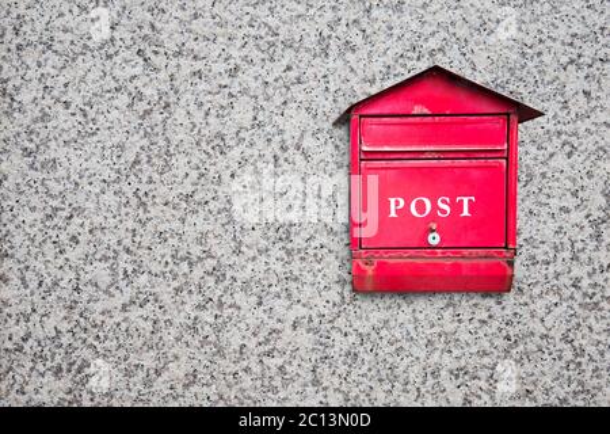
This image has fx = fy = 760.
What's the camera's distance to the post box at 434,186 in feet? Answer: Roughly 4.2 feet.
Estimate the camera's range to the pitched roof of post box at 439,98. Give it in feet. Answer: Roughly 4.2 feet.
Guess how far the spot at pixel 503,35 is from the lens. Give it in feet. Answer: Roughly 4.5 feet.
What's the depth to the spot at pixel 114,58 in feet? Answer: Roughly 4.6 feet.
